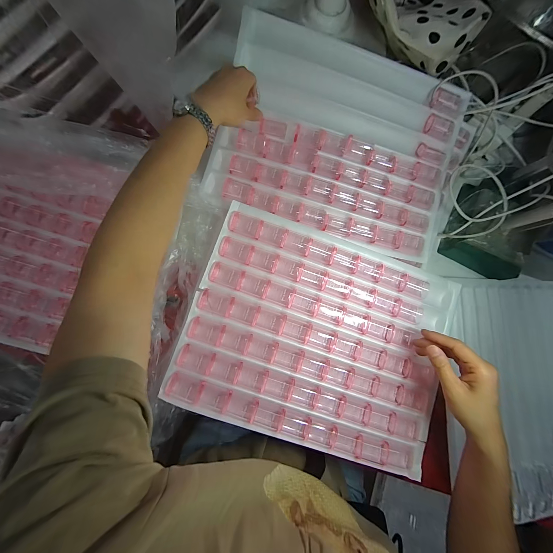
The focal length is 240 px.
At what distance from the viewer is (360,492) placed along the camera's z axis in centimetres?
45.7

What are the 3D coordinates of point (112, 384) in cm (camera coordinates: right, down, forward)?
(-10.8, 7.1, 15.5)

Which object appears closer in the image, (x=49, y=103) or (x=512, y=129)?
(x=49, y=103)

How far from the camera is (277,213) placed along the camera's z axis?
0.381 metres

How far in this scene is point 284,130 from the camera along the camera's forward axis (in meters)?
0.393

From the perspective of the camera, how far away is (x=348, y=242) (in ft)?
1.269

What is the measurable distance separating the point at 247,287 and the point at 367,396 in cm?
24.3

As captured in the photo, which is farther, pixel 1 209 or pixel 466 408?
pixel 1 209

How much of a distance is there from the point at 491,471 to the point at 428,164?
43.7 cm

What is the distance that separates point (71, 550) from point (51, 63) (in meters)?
0.442

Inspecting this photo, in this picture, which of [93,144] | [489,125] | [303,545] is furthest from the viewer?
[489,125]

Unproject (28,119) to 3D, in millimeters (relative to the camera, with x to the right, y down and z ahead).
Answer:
(-317, -200, 301)

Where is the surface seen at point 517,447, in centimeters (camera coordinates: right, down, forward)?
(40.1, 28.4, 39.2)

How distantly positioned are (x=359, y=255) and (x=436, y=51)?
34.5cm

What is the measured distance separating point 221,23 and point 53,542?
66.3 centimetres

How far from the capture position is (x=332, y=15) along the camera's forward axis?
1.259 feet

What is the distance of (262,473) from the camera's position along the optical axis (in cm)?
24.9

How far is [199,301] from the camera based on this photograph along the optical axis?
0.345 meters

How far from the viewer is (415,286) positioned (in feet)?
1.233

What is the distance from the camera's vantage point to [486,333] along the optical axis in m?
0.410

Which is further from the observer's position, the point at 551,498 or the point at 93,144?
the point at 551,498

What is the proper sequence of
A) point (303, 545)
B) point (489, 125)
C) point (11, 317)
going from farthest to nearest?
point (489, 125) > point (11, 317) > point (303, 545)

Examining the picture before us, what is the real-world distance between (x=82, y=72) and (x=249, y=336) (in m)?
0.410
